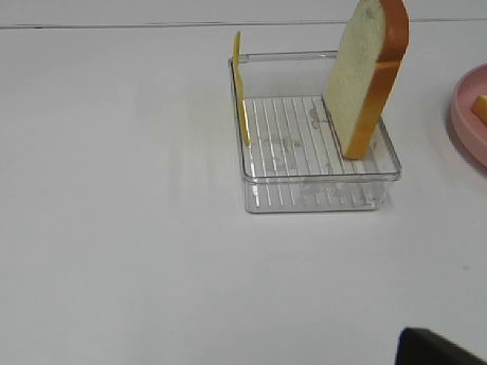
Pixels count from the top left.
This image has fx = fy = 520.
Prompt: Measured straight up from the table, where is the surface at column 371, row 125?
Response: Its height is 44 mm.

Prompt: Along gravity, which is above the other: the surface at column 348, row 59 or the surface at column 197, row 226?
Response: It's the surface at column 348, row 59.

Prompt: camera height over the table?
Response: It's 355 mm up.

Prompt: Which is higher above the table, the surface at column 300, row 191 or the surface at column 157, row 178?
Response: The surface at column 300, row 191 is higher.

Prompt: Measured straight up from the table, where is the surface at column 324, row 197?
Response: It's 15 mm up.

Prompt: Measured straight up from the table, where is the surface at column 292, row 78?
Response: It's 22 mm up.

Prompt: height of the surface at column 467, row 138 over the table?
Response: It's 16 mm up.

